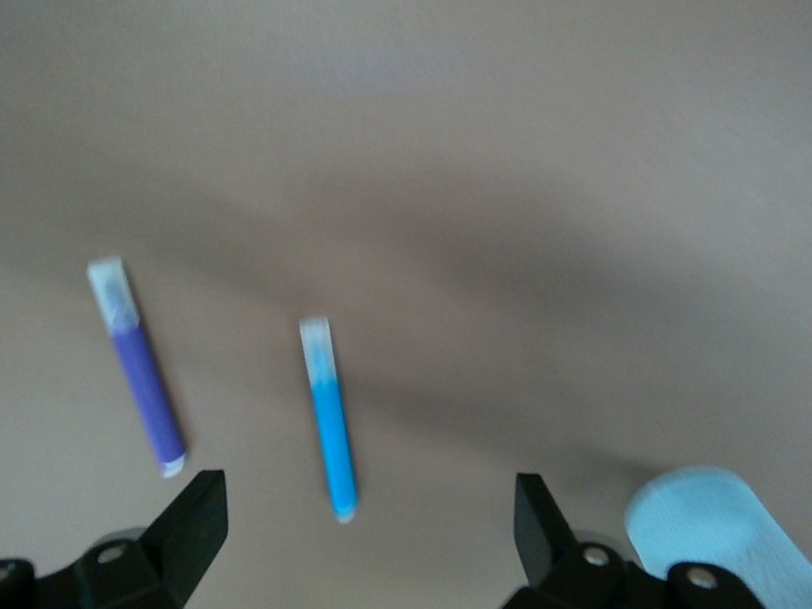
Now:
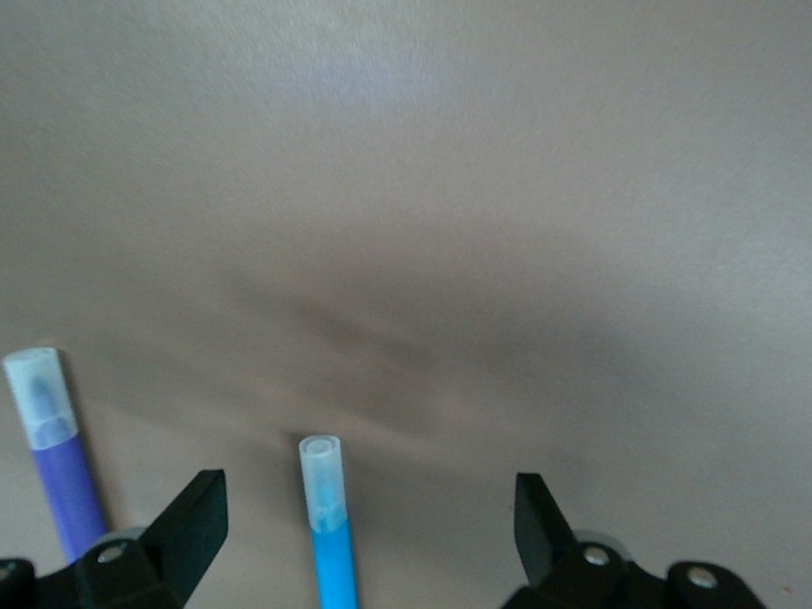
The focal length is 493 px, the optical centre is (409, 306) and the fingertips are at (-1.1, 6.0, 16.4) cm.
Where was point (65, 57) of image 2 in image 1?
[114, 42]
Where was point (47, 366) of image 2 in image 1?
[116, 272]
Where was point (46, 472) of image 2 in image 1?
[120, 352]
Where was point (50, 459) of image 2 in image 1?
[122, 343]
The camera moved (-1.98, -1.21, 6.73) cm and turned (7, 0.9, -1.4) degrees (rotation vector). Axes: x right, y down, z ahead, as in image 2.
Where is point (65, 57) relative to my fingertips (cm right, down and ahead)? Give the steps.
Same point in image 1: (114, 42)
Lens distortion: small
With the camera's turn undone = (114, 42) rotated by (-7, -0.9, 1.4) degrees = (126, 106)
Disparity in x = 126 - 65 = 61 px
Pixels from centre = 126 - 409 = -283 px
Depth = (focal length · move right - pixels from centre · move ahead) / disparity = (493 · (-1.98) - (-283) · 6.73) / 61 = (-976.14 - (-1904.59)) / 61 = 928.45 / 61 = 15.2 cm
Right of the camera ≈ -10.8 cm
Down from the camera ≈ -7.8 cm
From the fingertips = (right, down, depth) - fingertips = (-10.8, -7.8, 15.2) - (-1.1, 6.0, 16.4) = (-9.7, -13.8, -1.2) cm
Between the fingers? no
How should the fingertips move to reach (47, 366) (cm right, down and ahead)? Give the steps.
Same point in image 1: (116, 272)
Lens distortion: small
With the camera's turn undone = (116, 272) rotated by (-7, -0.9, 1.4) degrees = (106, 325)
Disparity in x = 106 - 47 = 59 px
Pixels from centre = 106 - 409 = -303 px
Depth = (focal length · move right - pixels from centre · move ahead) / disparity = (493 · (-1.98) - (-303) · 6.73) / 59 = (-976.14 - (-2039.19)) / 59 = 1063.05 / 59 = 18.0 cm
Right of the camera ≈ -13.4 cm
Down from the camera ≈ 2.2 cm
From the fingertips = (right, down, depth) - fingertips = (-13.4, 2.2, 18.0) - (-1.1, 6.0, 16.4) = (-12.3, -3.8, 1.6) cm
Between the fingers? no
